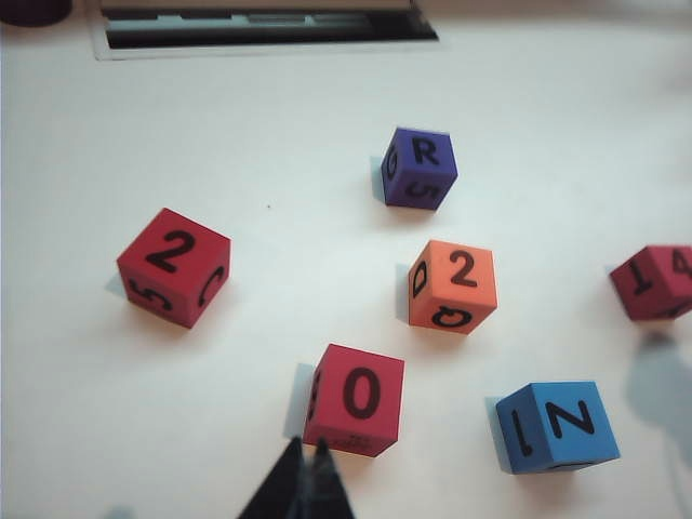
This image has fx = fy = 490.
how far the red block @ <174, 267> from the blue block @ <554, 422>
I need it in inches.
10.2 in
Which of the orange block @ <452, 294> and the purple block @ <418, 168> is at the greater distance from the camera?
the purple block
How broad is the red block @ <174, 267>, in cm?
6.6 cm
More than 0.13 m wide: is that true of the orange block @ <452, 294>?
no
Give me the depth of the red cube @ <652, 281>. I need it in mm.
420 mm
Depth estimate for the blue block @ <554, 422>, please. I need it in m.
0.314 m
